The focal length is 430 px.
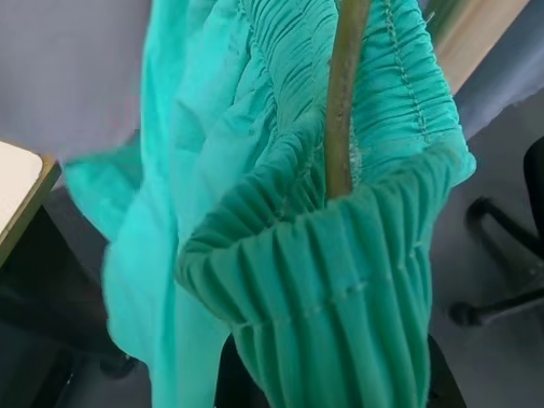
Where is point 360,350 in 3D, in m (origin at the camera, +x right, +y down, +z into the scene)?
(0.013, 0.022, 0.062)

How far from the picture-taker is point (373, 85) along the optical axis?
90 mm

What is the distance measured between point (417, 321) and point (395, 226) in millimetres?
15

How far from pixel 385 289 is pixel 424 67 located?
5.1 centimetres

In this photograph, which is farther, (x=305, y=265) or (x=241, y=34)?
(x=241, y=34)

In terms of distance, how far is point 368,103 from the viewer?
0.09 meters

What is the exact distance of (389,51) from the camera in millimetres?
91

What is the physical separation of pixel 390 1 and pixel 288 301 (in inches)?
2.73

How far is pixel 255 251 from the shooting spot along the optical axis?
64mm

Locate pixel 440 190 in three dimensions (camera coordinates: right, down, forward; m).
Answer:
(0.028, -0.002, 0.071)

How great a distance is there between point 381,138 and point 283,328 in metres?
0.04

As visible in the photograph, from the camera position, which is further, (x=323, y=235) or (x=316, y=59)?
(x=316, y=59)

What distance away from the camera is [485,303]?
1.14 m

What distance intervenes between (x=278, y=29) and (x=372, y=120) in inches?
1.83

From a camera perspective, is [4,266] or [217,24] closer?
[217,24]

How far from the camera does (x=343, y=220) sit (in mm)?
65

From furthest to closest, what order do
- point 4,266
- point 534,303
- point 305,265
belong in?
point 534,303 → point 4,266 → point 305,265

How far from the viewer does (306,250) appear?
0.06m

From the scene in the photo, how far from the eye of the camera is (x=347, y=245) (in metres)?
0.07

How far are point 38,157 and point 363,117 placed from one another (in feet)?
1.01

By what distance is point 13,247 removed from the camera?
0.32 meters

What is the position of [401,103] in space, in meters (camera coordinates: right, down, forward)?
(0.027, -0.021, 0.088)

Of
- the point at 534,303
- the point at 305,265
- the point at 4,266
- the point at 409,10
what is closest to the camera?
the point at 305,265
